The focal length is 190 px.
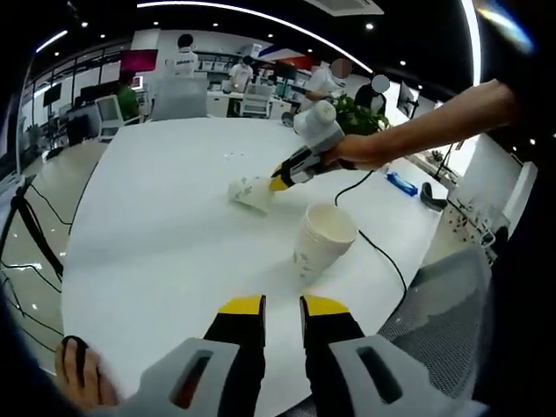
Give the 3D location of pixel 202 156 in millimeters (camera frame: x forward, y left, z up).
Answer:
(536, 239, 163)

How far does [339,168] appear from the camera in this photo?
1.104 feet

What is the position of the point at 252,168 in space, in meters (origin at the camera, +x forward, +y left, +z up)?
(0.534, 0.075, 0.116)

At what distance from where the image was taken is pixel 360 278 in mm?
299

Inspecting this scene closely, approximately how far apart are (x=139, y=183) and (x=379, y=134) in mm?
529

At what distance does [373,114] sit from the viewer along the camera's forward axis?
729 mm

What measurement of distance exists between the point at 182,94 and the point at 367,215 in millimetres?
1542

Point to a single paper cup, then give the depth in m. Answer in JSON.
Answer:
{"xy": [249, 193], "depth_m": 0.357}

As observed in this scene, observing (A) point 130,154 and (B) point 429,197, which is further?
(B) point 429,197

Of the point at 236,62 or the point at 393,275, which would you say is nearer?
the point at 393,275

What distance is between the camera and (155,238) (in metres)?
0.27

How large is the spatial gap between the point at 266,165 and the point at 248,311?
0.53 m

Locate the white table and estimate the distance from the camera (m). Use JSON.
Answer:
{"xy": [172, 218], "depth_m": 0.314}

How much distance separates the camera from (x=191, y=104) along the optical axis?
1.22 meters

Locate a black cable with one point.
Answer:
(383, 253)

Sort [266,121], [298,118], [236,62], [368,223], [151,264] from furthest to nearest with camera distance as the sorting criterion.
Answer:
[236,62] > [266,121] > [368,223] > [298,118] > [151,264]

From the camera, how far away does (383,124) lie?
73.9 centimetres

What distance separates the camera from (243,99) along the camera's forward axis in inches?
104.00

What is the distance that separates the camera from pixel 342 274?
302 millimetres

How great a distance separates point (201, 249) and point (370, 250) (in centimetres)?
33.9
